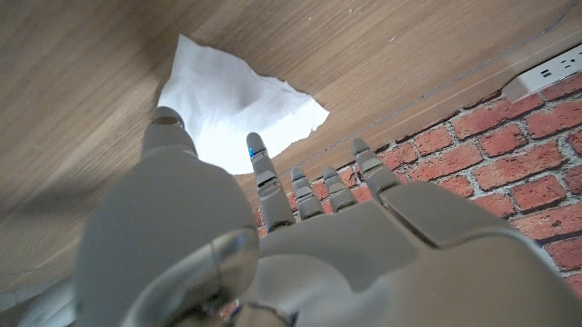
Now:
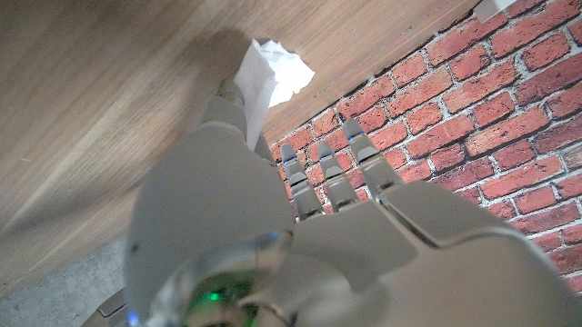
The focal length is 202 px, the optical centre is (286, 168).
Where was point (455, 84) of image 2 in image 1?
[485, 159]
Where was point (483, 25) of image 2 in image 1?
[514, 105]
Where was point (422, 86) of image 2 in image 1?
[448, 158]
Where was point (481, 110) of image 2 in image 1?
[522, 191]
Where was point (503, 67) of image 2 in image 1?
[544, 149]
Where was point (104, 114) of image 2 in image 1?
[104, 121]
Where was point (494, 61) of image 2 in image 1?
[532, 141]
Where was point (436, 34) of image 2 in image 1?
[462, 110]
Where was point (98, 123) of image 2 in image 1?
[100, 128]
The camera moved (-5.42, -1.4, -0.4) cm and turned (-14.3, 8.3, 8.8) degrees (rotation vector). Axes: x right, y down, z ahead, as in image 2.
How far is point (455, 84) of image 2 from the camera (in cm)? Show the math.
In image 1: (485, 159)
Lens distortion: small, but non-square pixels can throw off triangulation
Depth by eye ≈ 58.8 cm
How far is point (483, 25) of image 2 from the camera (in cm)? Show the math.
In image 1: (514, 105)
Lens distortion: small, but non-square pixels can throw off triangulation
Depth by eye ≈ 54.9 cm
